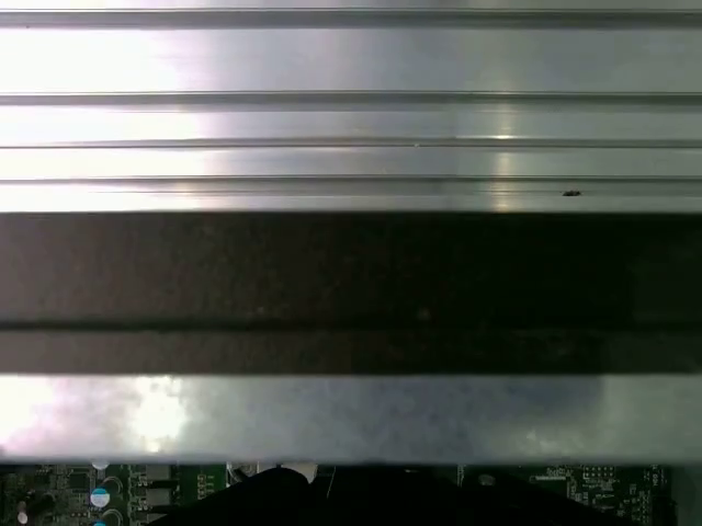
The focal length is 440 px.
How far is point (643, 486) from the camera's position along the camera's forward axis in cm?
18.0

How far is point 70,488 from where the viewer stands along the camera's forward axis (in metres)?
0.18

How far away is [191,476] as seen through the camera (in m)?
0.18

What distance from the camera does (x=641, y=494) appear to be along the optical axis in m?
0.18

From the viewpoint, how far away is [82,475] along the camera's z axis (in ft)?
0.59

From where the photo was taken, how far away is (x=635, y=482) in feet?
0.59

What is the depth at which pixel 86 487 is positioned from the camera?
0.590ft

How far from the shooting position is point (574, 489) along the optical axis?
0.18 meters
